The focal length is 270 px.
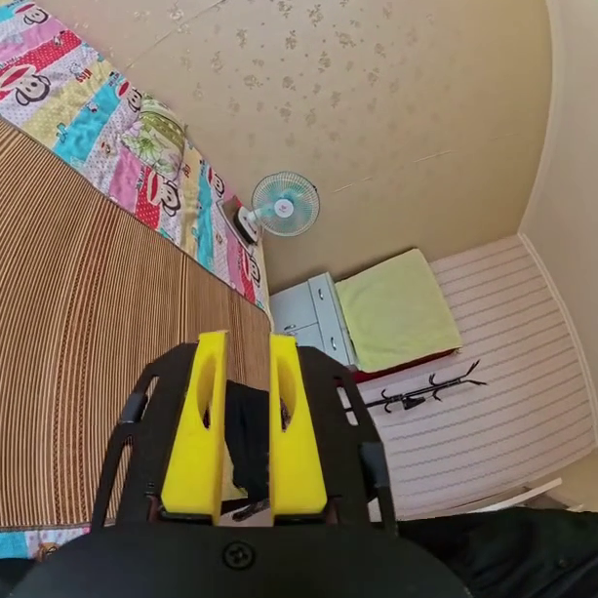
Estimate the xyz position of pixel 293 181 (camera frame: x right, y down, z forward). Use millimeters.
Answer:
(-15, -604, 1369)

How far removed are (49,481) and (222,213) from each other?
1311 mm

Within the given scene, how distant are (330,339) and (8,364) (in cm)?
207.6

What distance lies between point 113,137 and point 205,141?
2.062 feet

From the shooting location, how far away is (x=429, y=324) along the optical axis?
2.13m

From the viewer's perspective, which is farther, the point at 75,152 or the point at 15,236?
the point at 75,152

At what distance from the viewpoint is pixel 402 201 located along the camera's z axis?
1.93 metres

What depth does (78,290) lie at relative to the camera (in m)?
0.46

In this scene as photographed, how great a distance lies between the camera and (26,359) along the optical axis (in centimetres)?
30.1

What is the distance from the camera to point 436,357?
2152 mm

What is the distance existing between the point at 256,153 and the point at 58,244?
1.23 metres

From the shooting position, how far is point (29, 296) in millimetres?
343

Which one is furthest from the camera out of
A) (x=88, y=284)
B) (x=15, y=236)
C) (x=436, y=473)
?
(x=436, y=473)

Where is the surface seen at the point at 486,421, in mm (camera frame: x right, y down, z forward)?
(1604, 929, 1868)

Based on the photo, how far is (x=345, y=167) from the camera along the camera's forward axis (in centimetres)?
162.1

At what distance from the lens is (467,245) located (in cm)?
249.2

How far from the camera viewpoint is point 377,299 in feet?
7.73

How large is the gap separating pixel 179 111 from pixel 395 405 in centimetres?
251.2

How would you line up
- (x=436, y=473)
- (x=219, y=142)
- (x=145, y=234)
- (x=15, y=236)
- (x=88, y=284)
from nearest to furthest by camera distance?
(x=15, y=236) < (x=88, y=284) < (x=145, y=234) < (x=219, y=142) < (x=436, y=473)

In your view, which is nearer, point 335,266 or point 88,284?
point 88,284

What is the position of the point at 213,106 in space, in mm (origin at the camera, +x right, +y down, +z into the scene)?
(-370, -956, 1134)

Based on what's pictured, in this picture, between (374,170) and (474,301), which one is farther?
(474,301)

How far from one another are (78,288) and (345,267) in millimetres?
2252
